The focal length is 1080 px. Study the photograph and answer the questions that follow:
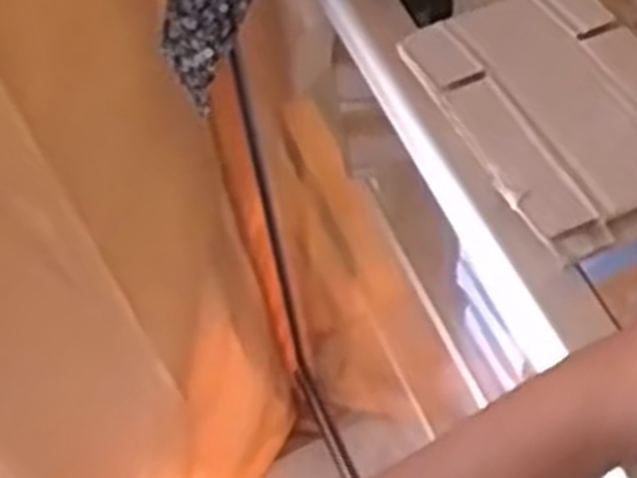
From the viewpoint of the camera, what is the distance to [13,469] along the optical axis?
3.727 ft

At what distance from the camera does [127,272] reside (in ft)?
3.65

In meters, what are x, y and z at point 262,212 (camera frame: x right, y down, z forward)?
(-0.054, -0.030, 1.186)

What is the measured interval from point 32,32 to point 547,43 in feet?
1.60

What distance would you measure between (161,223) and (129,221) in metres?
0.04

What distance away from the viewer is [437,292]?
2.338ft

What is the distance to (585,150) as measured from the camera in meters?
0.46

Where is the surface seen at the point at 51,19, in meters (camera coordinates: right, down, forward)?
(-0.195, -0.168, 0.871)

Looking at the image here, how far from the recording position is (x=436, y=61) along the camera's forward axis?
50.9 cm

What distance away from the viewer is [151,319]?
118.7 centimetres

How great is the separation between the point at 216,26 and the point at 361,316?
82.5 centimetres

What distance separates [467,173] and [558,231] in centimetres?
6.1

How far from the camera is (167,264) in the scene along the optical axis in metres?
1.14

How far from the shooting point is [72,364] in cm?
109.9

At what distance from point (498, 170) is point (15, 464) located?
791 mm

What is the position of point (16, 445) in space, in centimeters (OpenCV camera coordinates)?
(-26.7, 18.6, 112.0)

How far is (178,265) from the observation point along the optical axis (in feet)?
3.77

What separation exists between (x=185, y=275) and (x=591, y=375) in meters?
0.83
